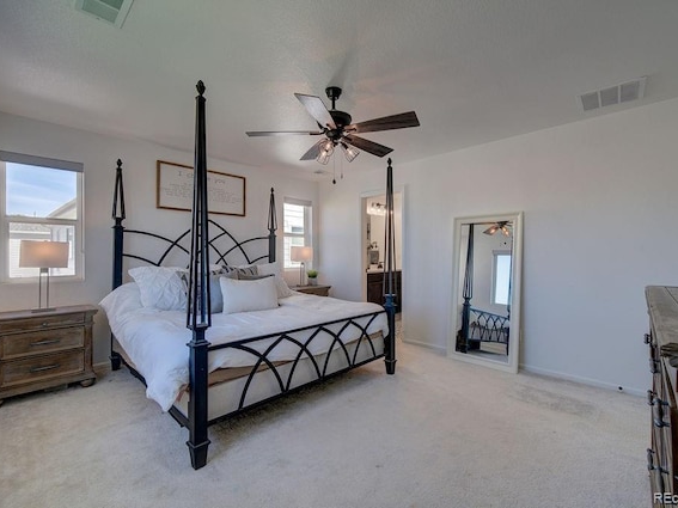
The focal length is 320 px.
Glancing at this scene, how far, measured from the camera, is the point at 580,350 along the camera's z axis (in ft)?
10.3

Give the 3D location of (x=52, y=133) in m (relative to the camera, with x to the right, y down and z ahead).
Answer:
(-2.86, -1.20, 3.30)

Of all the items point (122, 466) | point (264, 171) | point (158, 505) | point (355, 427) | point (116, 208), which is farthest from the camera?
point (264, 171)

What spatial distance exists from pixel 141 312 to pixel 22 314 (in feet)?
3.22

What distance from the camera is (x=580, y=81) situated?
239cm

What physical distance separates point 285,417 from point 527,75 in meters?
3.12

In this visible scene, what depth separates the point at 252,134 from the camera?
2582mm

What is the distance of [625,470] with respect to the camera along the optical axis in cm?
185

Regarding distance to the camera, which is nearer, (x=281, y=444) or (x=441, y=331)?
(x=281, y=444)

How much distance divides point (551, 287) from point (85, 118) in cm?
496

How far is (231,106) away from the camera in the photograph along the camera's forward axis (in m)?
2.88

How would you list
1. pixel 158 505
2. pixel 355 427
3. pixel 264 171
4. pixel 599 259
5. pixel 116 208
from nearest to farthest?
pixel 158 505 < pixel 355 427 < pixel 599 259 < pixel 116 208 < pixel 264 171

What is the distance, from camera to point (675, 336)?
0.72m

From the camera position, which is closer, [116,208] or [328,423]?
[328,423]

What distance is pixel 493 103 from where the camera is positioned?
2761 millimetres

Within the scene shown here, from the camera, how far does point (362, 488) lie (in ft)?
5.71

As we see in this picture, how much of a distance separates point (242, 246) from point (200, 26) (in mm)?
3171

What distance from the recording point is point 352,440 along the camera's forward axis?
2.18 metres

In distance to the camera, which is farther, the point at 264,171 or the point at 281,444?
the point at 264,171

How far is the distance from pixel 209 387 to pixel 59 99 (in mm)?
2759

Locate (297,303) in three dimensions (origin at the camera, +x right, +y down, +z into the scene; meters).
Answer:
(-0.46, 0.54, 3.60)

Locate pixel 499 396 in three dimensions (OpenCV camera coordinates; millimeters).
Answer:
(1424, 1264, 2837)

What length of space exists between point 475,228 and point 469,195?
0.42 m
